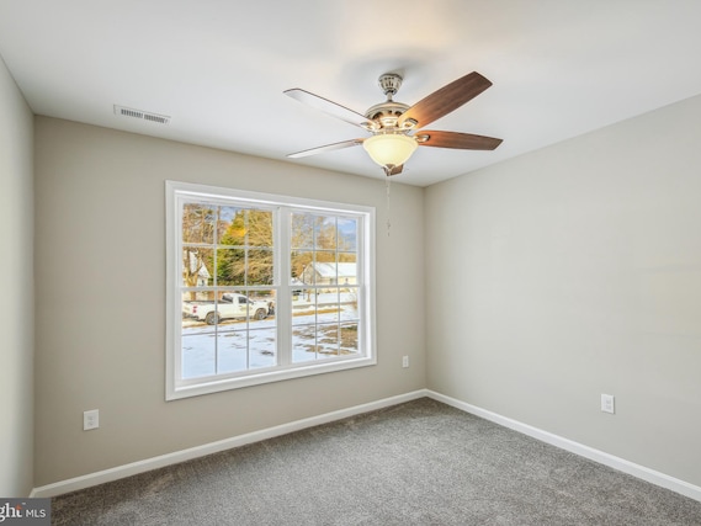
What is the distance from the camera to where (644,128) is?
2.62m

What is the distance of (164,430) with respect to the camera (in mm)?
2967

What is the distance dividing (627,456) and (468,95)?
2.80 m

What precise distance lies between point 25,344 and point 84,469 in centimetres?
100

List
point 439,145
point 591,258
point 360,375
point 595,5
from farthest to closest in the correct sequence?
point 360,375, point 591,258, point 439,145, point 595,5

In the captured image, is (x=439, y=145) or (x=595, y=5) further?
(x=439, y=145)

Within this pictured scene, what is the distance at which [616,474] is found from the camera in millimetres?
2667

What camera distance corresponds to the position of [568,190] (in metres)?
3.10

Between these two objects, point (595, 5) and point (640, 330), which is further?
point (640, 330)

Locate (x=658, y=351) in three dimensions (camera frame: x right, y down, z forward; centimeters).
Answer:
(211, 61, 255)

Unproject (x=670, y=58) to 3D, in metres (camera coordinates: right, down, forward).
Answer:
(1.69, -1.08, 1.96)

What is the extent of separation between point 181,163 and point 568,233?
10.6 ft

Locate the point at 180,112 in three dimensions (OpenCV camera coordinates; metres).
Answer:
(-1.14, -1.01, 2.59)

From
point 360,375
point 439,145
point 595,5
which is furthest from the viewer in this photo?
point 360,375

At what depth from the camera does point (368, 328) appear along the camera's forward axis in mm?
4148

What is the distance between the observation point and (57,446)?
2611 millimetres

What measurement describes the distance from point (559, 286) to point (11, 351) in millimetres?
3783

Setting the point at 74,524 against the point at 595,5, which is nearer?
the point at 595,5

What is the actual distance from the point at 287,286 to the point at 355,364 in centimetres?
110

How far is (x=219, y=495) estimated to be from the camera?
99.6 inches

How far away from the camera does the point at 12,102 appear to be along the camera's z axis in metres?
2.15

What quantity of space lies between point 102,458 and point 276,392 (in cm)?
133

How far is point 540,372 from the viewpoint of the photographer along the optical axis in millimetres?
3306
